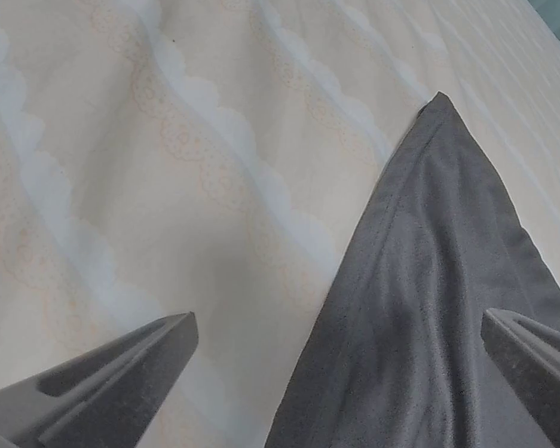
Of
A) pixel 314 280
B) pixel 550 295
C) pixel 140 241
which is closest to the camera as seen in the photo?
pixel 140 241

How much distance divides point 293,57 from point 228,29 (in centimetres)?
4.0

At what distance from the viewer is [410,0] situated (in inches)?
9.60

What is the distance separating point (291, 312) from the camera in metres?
0.13

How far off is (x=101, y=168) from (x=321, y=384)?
0.384 ft

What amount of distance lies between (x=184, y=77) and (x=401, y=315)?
0.493 feet

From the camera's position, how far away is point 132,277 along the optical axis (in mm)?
110

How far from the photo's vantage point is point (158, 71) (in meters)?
0.13

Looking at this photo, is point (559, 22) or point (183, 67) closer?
point (183, 67)

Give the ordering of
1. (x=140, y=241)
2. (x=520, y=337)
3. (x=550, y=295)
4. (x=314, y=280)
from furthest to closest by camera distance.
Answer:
(x=550, y=295), (x=314, y=280), (x=140, y=241), (x=520, y=337)

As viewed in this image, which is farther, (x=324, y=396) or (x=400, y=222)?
(x=400, y=222)

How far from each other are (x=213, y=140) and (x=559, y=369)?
0.14 m

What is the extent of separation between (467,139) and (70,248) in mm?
234

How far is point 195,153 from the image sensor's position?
0.13m

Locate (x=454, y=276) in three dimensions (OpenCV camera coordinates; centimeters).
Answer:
(9.3, 3.2, 15.3)

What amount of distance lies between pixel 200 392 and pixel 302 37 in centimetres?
19.1

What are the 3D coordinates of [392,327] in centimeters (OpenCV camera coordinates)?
(4.9, 4.8, 13.3)

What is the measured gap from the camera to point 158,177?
121mm

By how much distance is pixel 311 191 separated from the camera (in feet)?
0.48

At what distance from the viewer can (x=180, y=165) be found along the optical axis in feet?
0.41

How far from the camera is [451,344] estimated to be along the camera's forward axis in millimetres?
145

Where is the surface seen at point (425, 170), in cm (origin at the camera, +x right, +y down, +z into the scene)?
(8.6, -3.0, 17.0)

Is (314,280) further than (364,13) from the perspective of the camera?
No
